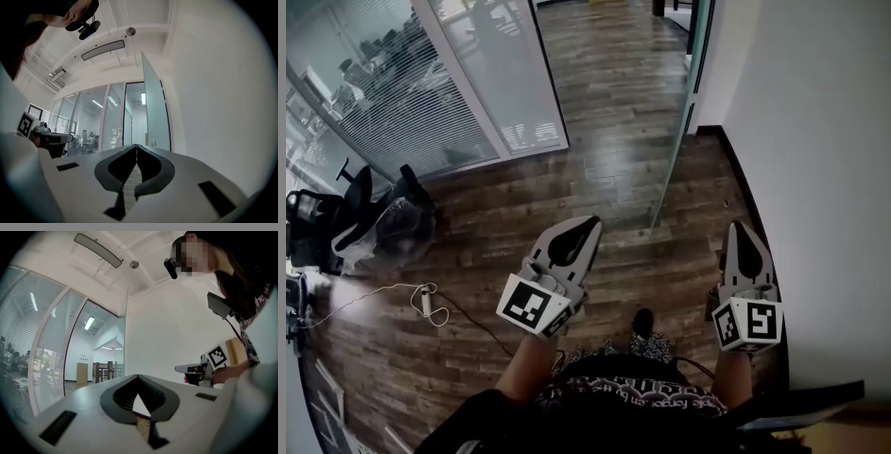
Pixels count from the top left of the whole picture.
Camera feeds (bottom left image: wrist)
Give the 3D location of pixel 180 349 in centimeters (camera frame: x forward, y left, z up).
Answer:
(91.6, -65.1, -10.9)

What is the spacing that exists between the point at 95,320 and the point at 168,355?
3.878 meters

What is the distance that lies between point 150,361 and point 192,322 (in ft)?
3.288

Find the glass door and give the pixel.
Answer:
(122, 344)

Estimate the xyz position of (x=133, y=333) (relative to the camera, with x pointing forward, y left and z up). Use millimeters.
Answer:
(1623, 125, 216)

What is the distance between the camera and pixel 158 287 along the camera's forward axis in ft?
5.409

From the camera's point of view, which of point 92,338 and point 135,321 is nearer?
point 135,321

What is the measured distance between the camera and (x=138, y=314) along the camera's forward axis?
1.739 metres

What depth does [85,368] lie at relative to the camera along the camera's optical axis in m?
3.336

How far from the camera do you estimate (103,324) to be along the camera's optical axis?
349.6 centimetres

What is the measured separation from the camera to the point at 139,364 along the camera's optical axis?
1267mm

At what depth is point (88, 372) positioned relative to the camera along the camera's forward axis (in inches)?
133.21

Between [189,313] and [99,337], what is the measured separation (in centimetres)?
400.5

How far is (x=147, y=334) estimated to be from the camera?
54.09 inches

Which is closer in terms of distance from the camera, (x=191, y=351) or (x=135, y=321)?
(x=191, y=351)

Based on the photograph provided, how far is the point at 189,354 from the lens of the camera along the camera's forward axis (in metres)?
0.810

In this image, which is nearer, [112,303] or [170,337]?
[170,337]

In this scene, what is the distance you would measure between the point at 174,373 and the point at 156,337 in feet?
2.284
